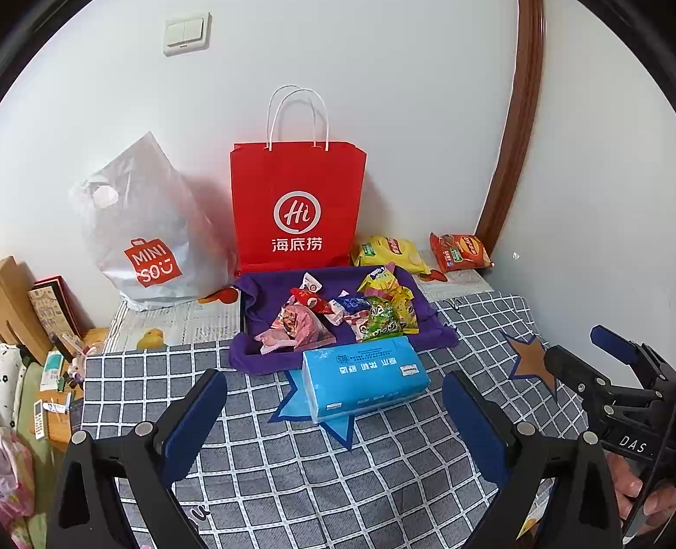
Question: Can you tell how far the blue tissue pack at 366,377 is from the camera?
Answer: 31.4 centimetres

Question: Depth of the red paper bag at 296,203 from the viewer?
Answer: 45.7 centimetres

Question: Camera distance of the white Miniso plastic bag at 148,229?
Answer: 34.0 centimetres

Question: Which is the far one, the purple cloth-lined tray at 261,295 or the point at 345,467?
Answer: the purple cloth-lined tray at 261,295

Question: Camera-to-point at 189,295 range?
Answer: 45.4 centimetres

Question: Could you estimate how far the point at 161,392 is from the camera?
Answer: 30.2 centimetres

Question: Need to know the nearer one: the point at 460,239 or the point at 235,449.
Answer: the point at 235,449

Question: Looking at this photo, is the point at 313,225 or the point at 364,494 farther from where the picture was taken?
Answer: the point at 313,225

